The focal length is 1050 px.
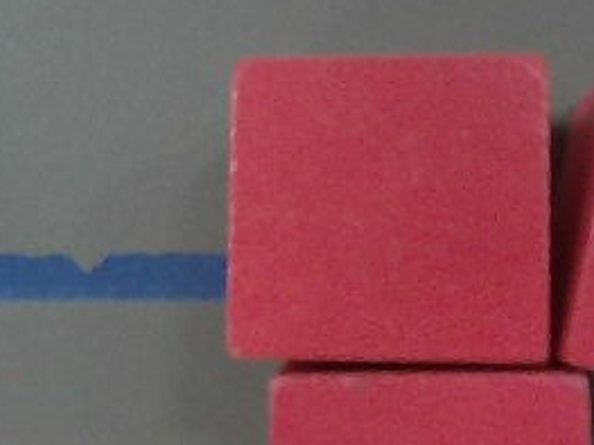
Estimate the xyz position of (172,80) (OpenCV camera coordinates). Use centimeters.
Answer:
(-2.8, -3.2, 23.2)

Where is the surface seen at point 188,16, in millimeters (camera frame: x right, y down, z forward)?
(-24, -46, 233)

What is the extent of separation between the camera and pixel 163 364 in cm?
23.0

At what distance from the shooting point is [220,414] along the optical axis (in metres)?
0.229

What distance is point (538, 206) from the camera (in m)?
0.179

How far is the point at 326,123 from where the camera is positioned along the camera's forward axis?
0.602 ft

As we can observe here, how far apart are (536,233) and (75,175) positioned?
106mm

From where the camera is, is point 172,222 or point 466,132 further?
point 172,222

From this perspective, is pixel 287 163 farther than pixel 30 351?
No

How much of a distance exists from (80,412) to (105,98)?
0.069 m

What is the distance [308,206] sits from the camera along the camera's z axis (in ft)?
0.601

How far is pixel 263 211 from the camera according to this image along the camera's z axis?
0.184m

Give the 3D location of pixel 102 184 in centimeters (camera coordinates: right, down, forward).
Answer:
(-4.3, -0.9, 23.2)

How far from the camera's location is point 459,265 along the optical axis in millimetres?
180

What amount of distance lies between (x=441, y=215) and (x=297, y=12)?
72 millimetres

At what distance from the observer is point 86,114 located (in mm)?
234

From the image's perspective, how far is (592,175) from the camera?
0.185 meters

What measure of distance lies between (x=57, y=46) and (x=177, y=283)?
0.197ft

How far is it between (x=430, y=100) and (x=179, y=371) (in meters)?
0.087

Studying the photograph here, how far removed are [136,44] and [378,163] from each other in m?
0.077

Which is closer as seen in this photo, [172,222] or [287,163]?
[287,163]
